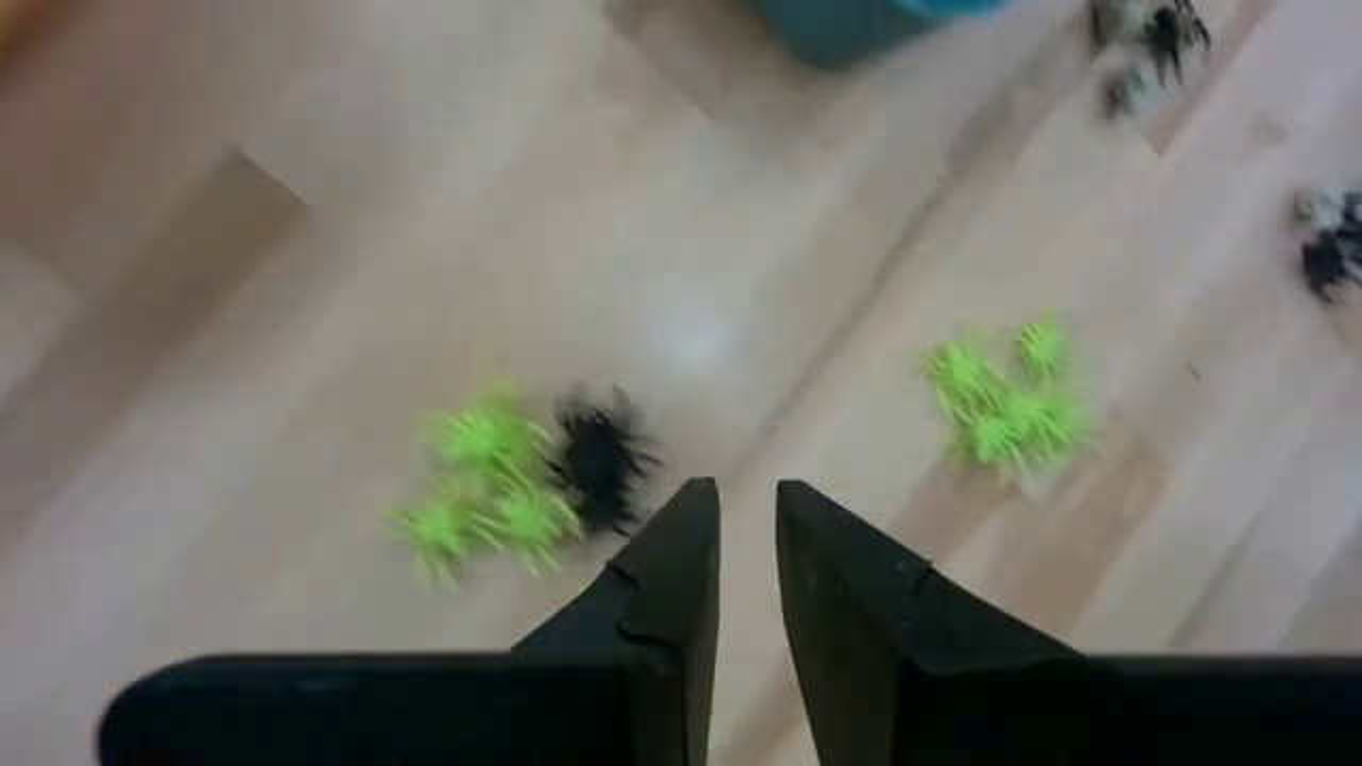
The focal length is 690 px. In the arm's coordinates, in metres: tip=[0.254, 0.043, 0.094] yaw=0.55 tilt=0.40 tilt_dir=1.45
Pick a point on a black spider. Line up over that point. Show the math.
Black spider: pixel (603, 464)
Where the gripper would land: (636, 441)
Gap right in the image: about -0.010 m
Gap up in the image: about -0.007 m
Image right, in the arm's axes = (cos(yaw), sin(yaw)) = (cos(0.55), sin(0.55)) = (0.853, 0.523)
Image up, in the arm's axes = (-sin(yaw), cos(yaw)) = (-0.523, 0.853)
Move = gap right * image right + gap up * image up = -0.010 * (0.853, 0.523) + (-0.007) * (-0.523, 0.853) = (-0.005, -0.011) m
Goal = tip + move = (0.254, 0.043) + (-0.005, -0.011) = (0.249, 0.032) m
Length of the move = sqrt((-0.005)^2 + (-0.011)^2) = 0.012 m
Lined up to begin with (within 0.02 m)? 0.012 < 0.02, so yes
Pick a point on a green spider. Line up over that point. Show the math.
Green spider: pixel (1043, 339)
Where the gripper would land: (636, 441)
Gap right in the image: about 0.145 m
Gap up in the image: about 0.031 m
Image right, in the arm's axes = (cos(yaw), sin(yaw)) = (cos(0.55), sin(0.55)) = (0.853, 0.523)
Image up, in the arm's axes = (-sin(yaw), cos(yaw)) = (-0.523, 0.853)
Move = gap right * image right + gap up * image up = 0.145 * (0.853, 0.523) + 0.031 * (-0.523, 0.853) = (0.107, 0.102) m
Goal = tip + move = (0.254, 0.043) + (0.107, 0.102) = (0.361, 0.145) m
Length of the move = sqrt(0.107^2 + 0.102^2) = 0.148 m
Lined up to begin with (within 0.02 m)? 0.148 >= 0.02, so no
